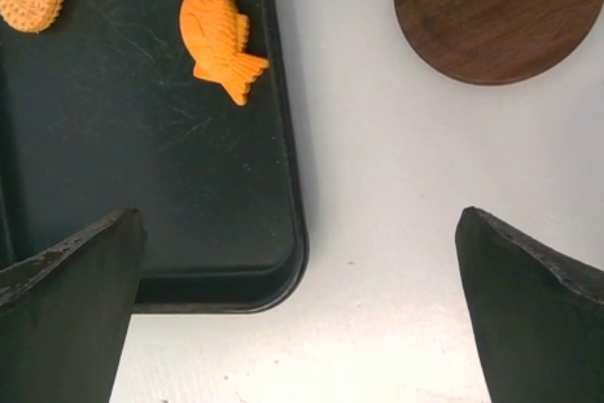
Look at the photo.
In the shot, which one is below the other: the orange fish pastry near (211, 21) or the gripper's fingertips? the gripper's fingertips
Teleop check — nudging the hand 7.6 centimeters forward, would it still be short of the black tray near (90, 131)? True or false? true
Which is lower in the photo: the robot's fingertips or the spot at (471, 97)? the robot's fingertips
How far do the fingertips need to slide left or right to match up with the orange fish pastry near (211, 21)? 1.8 inches left
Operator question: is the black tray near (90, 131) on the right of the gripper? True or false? false
